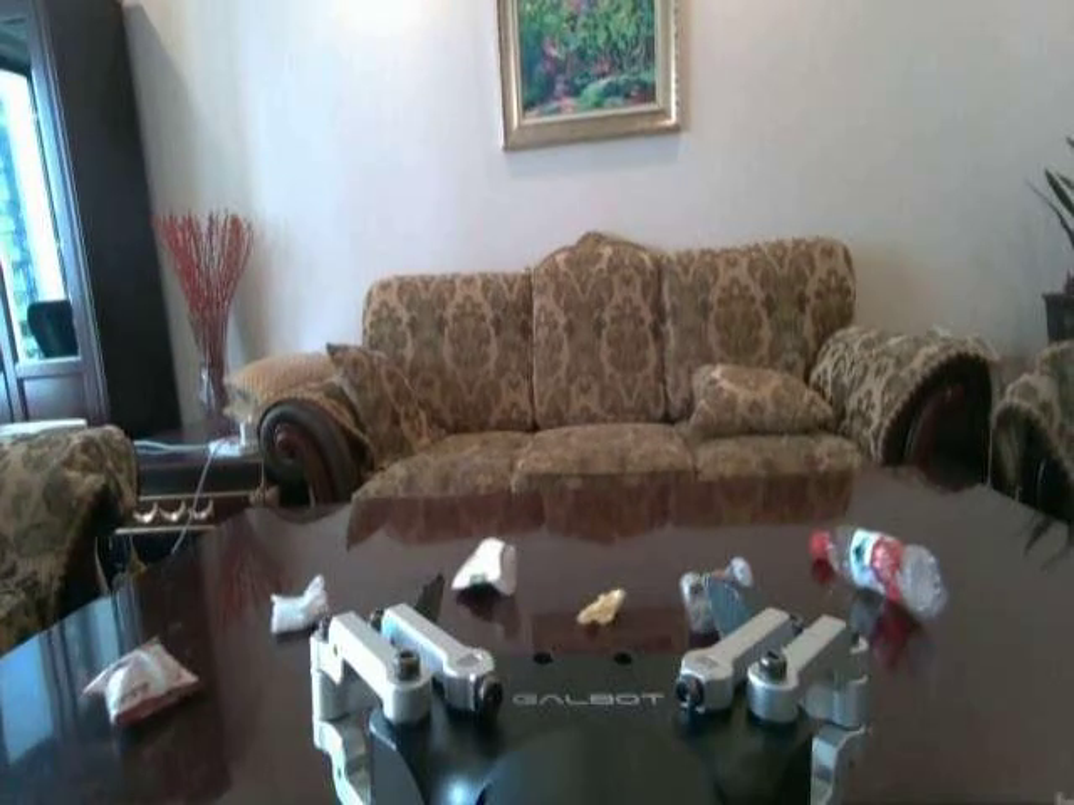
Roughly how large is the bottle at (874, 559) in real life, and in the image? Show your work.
True size: about 20.8 cm
Opposite edges: (820, 532), (947, 596)
Apparent size = sqrt((947 - 820)^2 + (596 - 532)^2) = 142 px
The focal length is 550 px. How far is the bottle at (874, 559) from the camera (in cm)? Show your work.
Distance from the camera = focal length * true size / apparent size = 550 * 20.8 / 142 = 80.6 cm
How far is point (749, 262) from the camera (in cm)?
220.0
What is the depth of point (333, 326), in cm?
272.0
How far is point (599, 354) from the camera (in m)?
2.252
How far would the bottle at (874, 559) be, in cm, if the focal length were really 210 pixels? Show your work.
Distance from the camera = focal length * true size / apparent size = 210 * 20.8 / 142 = 30.8 cm
